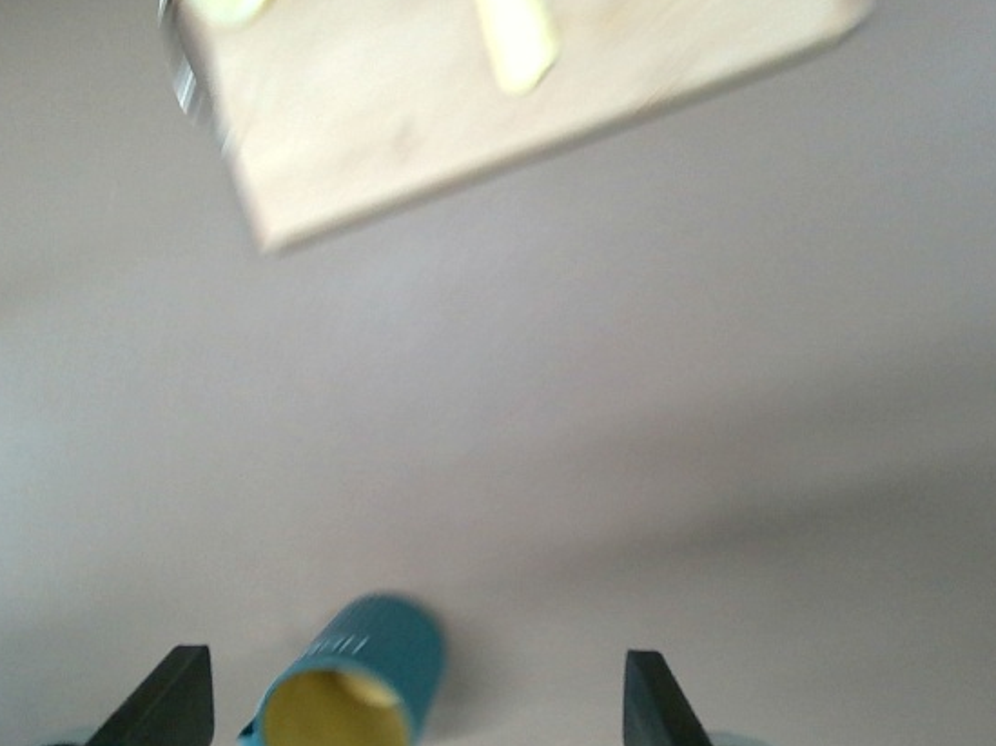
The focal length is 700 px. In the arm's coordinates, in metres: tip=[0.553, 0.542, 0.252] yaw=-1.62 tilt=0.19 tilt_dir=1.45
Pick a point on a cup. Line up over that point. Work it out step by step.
Cup: pixel (336, 725)
Spot straight below the gripper: (531, 469)
Gap right in the image ≈ -0.105 m
Gap up in the image ≈ -0.140 m
Image right, in the arm's axes = (cos(yaw), sin(yaw)) = (cos(-1.62), sin(-1.62)) = (-0.049, -0.999)
Image up, in the arm's axes = (-sin(yaw), cos(yaw)) = (0.999, -0.049)
Move = gap right × image right + gap up × image up = -0.105 × (-0.049, -0.999) + (-0.140) × (0.999, -0.049) = (-0.135, 0.112) m
Target = tip + move = (0.553, 0.542) + (-0.135, 0.112) = (0.418, 0.654) m
Distance to move = √((-0.135)² + 0.112²) = 0.175 m
Lined up before moving (within 0.02 m)? 0.175 ≥ 0.02, so no
